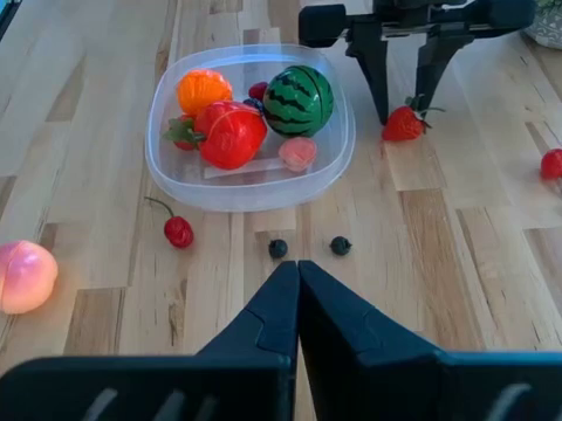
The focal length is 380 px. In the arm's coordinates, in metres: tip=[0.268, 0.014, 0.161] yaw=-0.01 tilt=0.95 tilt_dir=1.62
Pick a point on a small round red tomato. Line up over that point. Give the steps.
Small round red tomato: at (557, 161)
Spot straight below the gripper: (300, 385)
Offset right in the picture ≈ 0.223 m
Offset up in the picture ≈ 0.166 m
Picture right, in the arm's axes = (cos(yaw), sin(yaw)) = (cos(-0.01), sin(-0.01)) = (1.000, -0.010)
Picture up, in the arm's axes = (-sin(yaw), cos(yaw)) = (0.010, 1.000)
Move = offset right × picture right + offset up × picture up = 0.223 × (1.000, -0.010) + 0.166 × (0.010, 1.000) = (0.225, 0.164) m
Goal = tip + move = (0.268, 0.014) + (0.225, 0.164) = (0.493, 0.178) m
Length of the move = √(0.225² + 0.164²) = 0.278 m
Lined up already (within 0.02 m)? 0.278 ≥ 0.02, so no
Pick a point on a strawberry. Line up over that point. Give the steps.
Strawberry: at (406, 124)
Spot straight below the gripper: (300, 385)
Offset right in the picture ≈ 0.106 m
Offset up in the picture ≈ 0.209 m
Picture right, in the arm's axes = (cos(yaw), sin(yaw)) = (cos(-0.01), sin(-0.01)) = (1.000, -0.010)
Picture up, in the arm's axes = (-sin(yaw), cos(yaw)) = (0.010, 1.000)
Move = offset right × picture right + offset up × picture up = 0.106 × (1.000, -0.010) + 0.209 × (0.010, 1.000) = (0.108, 0.208) m
Goal = tip + move = (0.268, 0.014) + (0.108, 0.208) = (0.376, 0.222) m
Length of the move = √(0.108² + 0.208²) = 0.234 m
Lined up already (within 0.02 m)? 0.234 ≥ 0.02, so no
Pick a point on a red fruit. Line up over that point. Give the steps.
Red fruit: at (253, 94)
Spot straight below the gripper: (300, 385)
Offset right in the picture ≈ -0.032 m
Offset up in the picture ≈ 0.254 m
Picture right, in the arm's axes = (cos(yaw), sin(yaw)) = (cos(-0.01), sin(-0.01)) = (1.000, -0.010)
Picture up, in the arm's axes = (-sin(yaw), cos(yaw)) = (0.010, 1.000)
Move = offset right × picture right + offset up × picture up = -0.032 × (1.000, -0.010) + 0.254 × (0.010, 1.000) = (-0.029, 0.254) m
Goal = tip + move = (0.268, 0.014) + (-0.029, 0.254) = (0.239, 0.268) m
Length of the move = √((-0.029)² + 0.254²) = 0.256 m
Lined up already (within 0.02 m)? 0.256 ≥ 0.02, so no
